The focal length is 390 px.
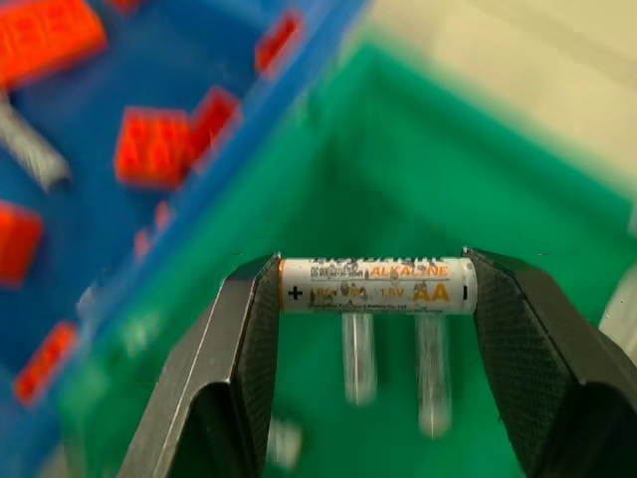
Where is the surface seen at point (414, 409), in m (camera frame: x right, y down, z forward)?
(0.042, 0.071, 0.162)

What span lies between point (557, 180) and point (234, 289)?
0.10 meters

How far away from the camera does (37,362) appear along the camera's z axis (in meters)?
0.16

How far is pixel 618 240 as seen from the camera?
0.12 m

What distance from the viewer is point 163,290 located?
0.11 m

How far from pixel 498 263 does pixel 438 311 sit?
1.9cm

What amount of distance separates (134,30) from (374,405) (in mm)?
223

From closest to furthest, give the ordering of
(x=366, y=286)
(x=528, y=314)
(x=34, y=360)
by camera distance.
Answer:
(x=528, y=314)
(x=366, y=286)
(x=34, y=360)

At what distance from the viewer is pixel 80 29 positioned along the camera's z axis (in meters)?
0.20

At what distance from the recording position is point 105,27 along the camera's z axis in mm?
210

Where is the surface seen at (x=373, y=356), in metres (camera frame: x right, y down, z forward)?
(0.026, 0.050, 0.166)

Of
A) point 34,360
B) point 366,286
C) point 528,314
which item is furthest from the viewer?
point 34,360

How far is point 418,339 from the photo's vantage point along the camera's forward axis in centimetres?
16.4

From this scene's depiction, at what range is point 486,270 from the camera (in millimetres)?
88

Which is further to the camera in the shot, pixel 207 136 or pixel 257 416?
pixel 207 136

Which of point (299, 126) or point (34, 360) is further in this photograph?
point (34, 360)

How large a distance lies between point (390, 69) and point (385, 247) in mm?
77

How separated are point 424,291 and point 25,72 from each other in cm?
22.3

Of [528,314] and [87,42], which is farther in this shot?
[87,42]

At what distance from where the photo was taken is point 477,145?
12.6cm

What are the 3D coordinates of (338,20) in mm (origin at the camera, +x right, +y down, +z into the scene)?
(10, -85, 151)

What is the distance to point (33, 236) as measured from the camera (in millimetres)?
180
